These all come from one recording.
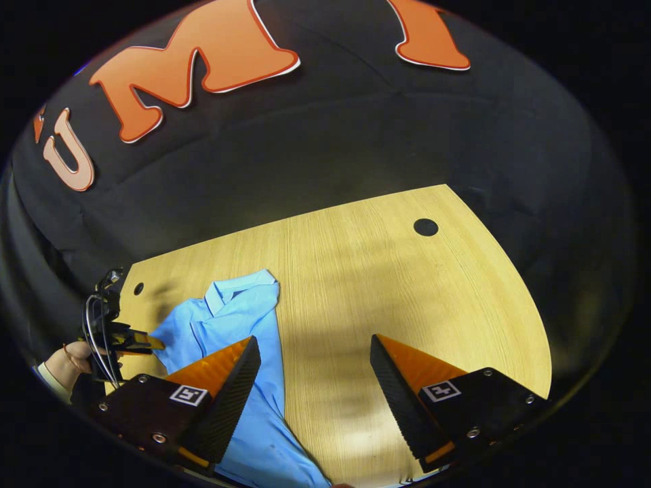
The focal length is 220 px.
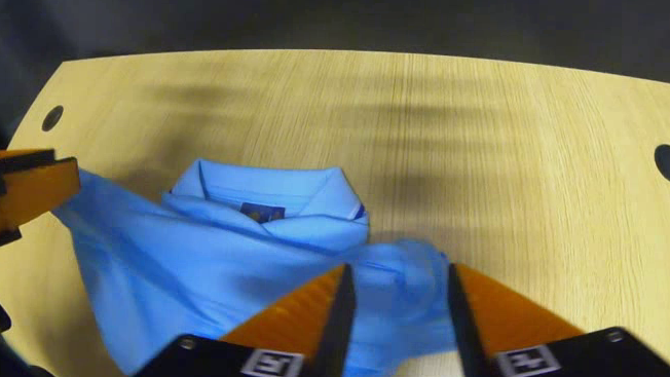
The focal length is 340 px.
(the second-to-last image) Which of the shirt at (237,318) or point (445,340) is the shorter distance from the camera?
point (445,340)
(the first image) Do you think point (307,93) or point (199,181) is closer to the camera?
point (307,93)
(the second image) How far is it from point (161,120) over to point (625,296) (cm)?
51.7
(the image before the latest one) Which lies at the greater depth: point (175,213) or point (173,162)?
point (175,213)
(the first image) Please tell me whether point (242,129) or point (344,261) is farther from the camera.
point (344,261)
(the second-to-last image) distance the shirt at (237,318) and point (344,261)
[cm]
24.2
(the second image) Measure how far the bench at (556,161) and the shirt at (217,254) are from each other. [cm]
30.8
